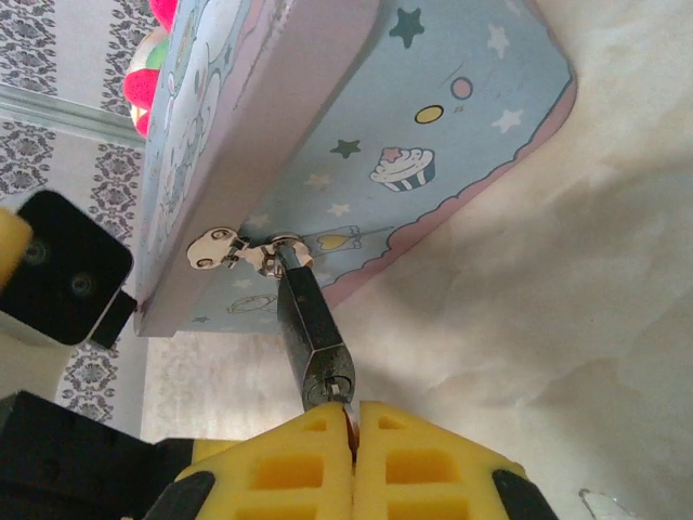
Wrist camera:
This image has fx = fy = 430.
Tell me the distance from the viewpoint to the pale blue tin at (433, 98). 8.5 centimetres
How far does the padlock at (314, 335) lie from the point of view of this shot? 9.3 centimetres
If you stretched a string from the pale blue tin at (433, 98) straight to the padlock at (314, 335), how long would it be? 5.5 centimetres
Of the surface at (140, 121) and the surface at (480, 452), which sits deeper in the scene? The surface at (140, 121)
Quick check: how far is the surface at (480, 452) from the surface at (667, 254)? 5.4 centimetres
depth of the surface at (422, 108) 8.7 centimetres
What's the camera depth reading for the surface at (603, 91)? 9.6 centimetres
